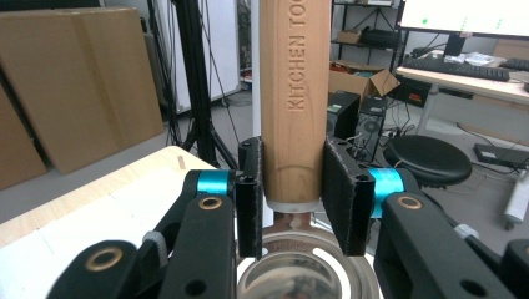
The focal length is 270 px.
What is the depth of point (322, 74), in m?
0.092
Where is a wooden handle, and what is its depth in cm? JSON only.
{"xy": [295, 20], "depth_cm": 8.6}
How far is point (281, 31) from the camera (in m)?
0.087
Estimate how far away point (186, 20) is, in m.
1.176
